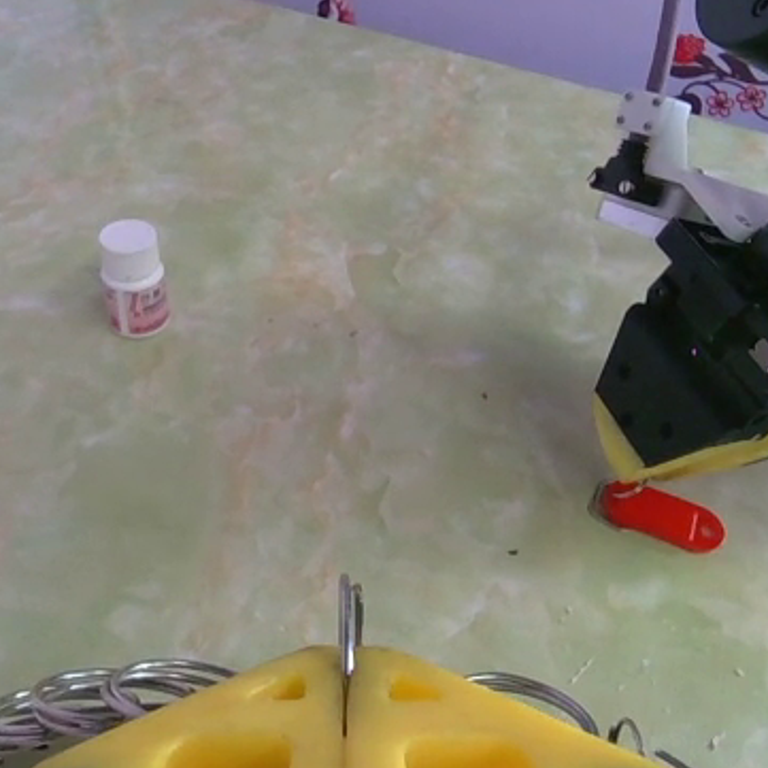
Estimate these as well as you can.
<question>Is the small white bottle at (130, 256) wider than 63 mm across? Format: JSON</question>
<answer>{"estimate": false}</answer>
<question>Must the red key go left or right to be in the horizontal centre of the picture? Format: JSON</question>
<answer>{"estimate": "left"}</answer>
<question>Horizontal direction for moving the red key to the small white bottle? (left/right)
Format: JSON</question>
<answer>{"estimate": "left"}</answer>
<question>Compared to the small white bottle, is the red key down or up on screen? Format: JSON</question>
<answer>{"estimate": "down"}</answer>
